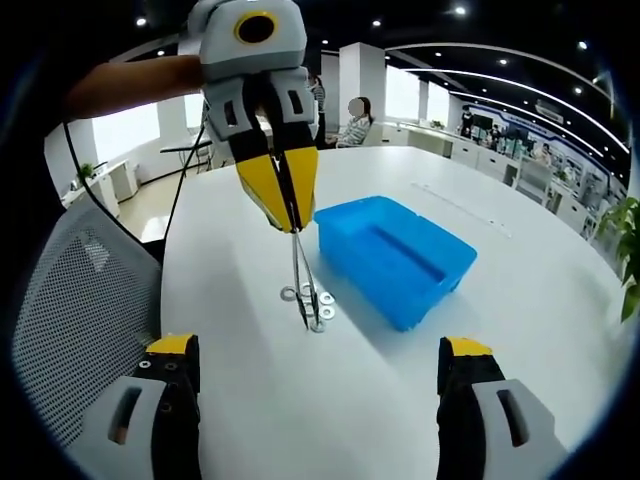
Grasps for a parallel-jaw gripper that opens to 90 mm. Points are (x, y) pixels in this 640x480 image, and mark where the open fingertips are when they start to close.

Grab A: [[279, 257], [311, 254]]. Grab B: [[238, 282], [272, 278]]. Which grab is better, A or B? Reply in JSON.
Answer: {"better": "A", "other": "misses"}

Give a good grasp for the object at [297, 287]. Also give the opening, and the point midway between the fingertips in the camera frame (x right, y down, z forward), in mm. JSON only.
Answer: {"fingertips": [[280, 256], [309, 253]], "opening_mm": 25, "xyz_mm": [-23, 9, 184]}

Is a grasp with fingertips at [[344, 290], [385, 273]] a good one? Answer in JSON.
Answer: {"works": true}

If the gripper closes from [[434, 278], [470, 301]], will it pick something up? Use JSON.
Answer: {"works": true}

